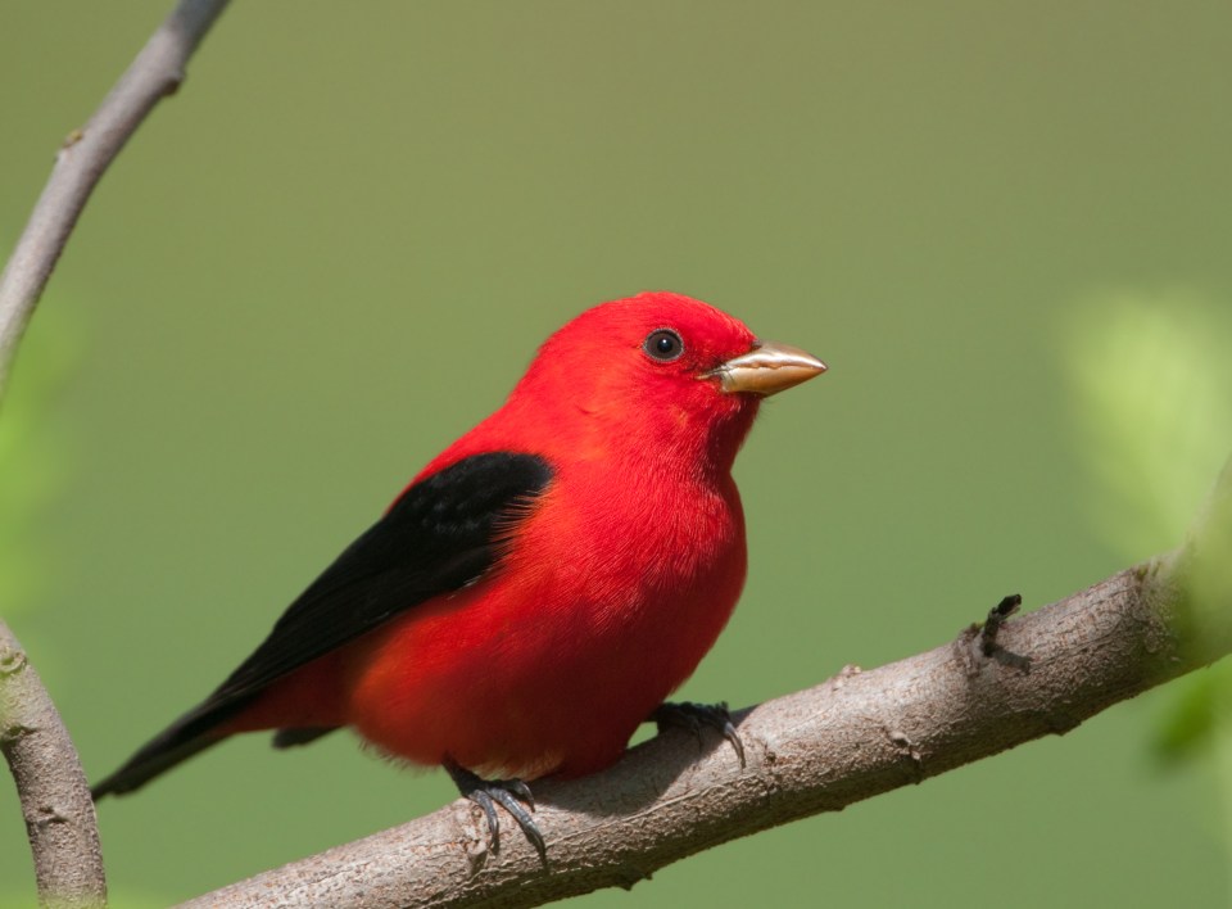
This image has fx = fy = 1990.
Not the length, the width: how wide is the red bird at 530,570? A rough figure will do.
68 millimetres wide.
